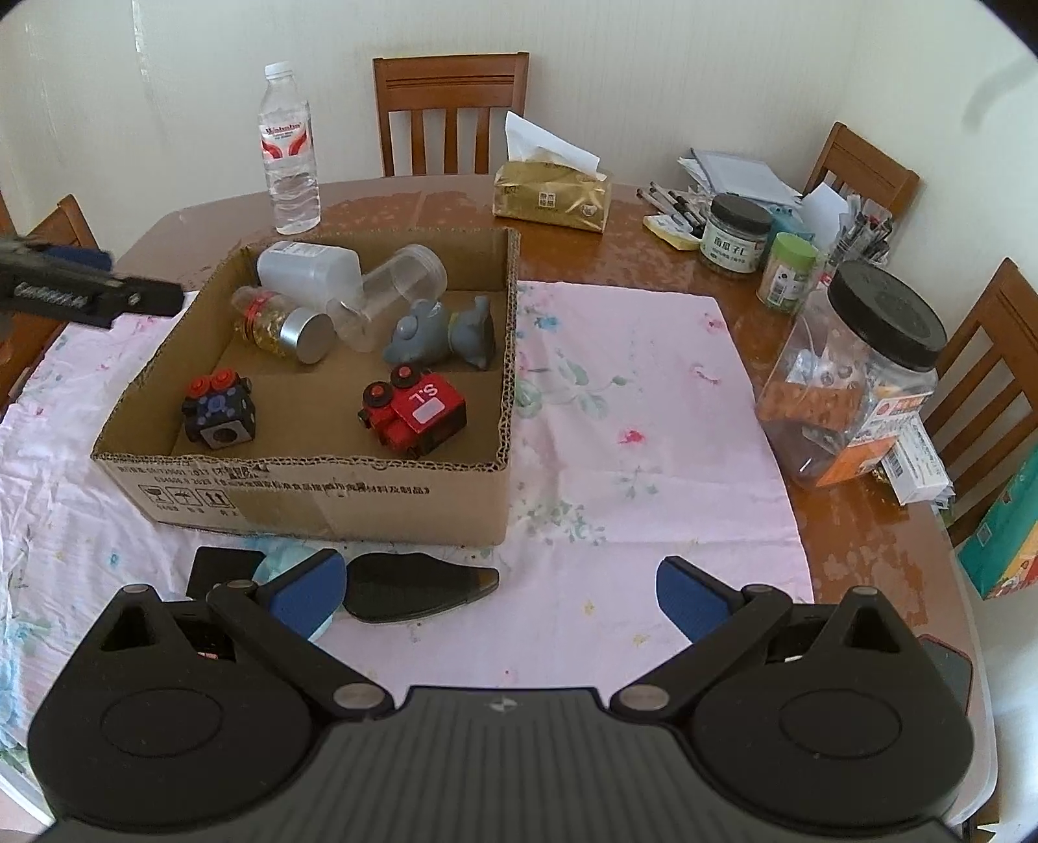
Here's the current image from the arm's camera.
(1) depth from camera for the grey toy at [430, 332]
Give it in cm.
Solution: 31.4 cm
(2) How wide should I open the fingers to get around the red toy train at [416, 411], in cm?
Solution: 5.4 cm
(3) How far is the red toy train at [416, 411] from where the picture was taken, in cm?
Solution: 27.5 cm
